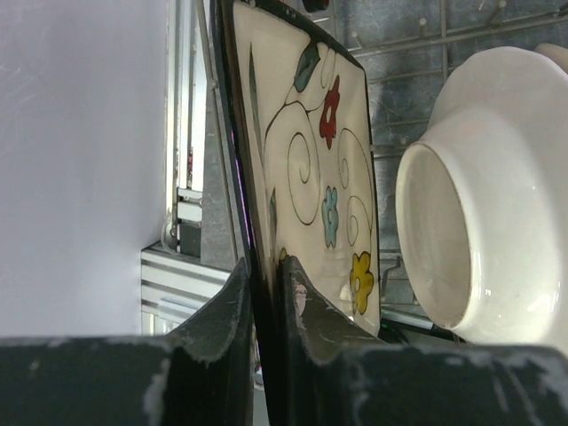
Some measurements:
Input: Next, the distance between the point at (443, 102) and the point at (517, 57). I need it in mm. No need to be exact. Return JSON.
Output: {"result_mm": 84}
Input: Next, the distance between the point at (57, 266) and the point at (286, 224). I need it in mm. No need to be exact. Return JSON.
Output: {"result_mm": 320}
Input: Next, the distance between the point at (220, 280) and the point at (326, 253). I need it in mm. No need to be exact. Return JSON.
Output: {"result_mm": 302}
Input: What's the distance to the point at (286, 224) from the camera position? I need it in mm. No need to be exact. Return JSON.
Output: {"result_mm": 153}
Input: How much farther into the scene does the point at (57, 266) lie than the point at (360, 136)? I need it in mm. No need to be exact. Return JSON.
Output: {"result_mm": 109}
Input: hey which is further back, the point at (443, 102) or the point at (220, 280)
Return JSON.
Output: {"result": "point at (220, 280)"}
